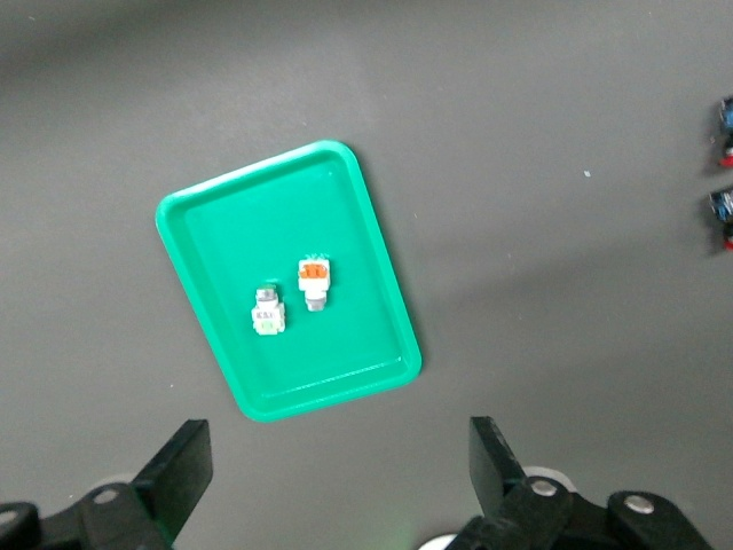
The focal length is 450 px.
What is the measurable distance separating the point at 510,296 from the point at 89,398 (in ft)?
2.053

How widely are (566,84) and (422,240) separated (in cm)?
24.6

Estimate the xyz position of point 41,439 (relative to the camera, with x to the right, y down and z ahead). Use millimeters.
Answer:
(-506, 246, 679)

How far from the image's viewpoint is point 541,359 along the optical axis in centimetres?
60.9

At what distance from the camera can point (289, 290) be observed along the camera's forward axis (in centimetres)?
59.6

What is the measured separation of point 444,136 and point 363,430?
0.423 m

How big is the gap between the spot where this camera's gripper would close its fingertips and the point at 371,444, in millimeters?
526

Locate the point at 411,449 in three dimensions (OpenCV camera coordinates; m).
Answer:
(0.062, 0.252, 0.658)

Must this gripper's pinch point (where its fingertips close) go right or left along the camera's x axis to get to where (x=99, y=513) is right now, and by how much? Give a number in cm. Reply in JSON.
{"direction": "left", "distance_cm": 5.0}

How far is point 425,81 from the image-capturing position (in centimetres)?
51.8

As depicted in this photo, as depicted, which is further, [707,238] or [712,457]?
[712,457]

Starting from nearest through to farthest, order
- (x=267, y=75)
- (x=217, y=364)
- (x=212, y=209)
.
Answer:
(x=267, y=75) → (x=212, y=209) → (x=217, y=364)

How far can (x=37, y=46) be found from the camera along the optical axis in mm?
524

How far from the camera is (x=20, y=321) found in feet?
2.049

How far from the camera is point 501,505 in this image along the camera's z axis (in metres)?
0.102

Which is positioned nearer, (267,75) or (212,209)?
(267,75)

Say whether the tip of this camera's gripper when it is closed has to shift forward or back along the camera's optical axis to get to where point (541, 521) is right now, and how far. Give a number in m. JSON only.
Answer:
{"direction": "back", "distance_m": 0.071}

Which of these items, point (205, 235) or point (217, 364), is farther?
point (217, 364)

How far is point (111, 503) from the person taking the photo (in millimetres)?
102

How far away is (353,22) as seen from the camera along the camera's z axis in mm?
504

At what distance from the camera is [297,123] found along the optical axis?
53.7 cm

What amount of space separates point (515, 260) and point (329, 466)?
410 millimetres

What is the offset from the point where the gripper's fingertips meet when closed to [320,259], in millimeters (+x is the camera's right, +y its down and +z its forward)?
(-54, -88, 407)

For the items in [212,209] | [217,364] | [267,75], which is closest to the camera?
[267,75]

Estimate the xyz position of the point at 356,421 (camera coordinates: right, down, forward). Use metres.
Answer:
(-0.019, 0.206, 0.648)

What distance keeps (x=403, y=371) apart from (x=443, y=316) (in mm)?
91

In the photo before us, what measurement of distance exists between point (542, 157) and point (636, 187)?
0.403ft
